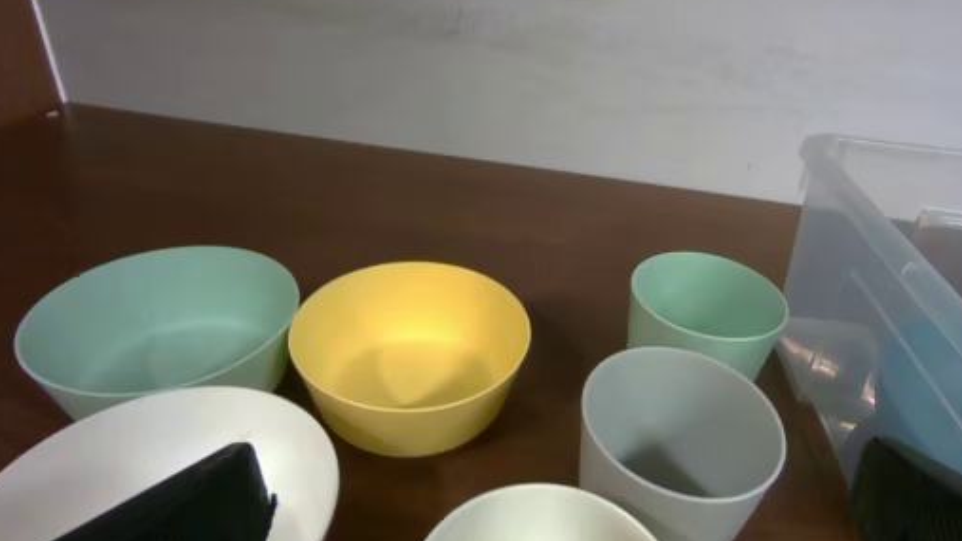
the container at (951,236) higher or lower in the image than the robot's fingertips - higher
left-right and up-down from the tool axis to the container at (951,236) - 24.6 cm right, 9.0 cm down
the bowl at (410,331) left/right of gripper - left
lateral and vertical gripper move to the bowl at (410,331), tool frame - 9.4 cm left, 13.1 cm down
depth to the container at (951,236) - 39.3 cm
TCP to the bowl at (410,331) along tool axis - 24.1 cm
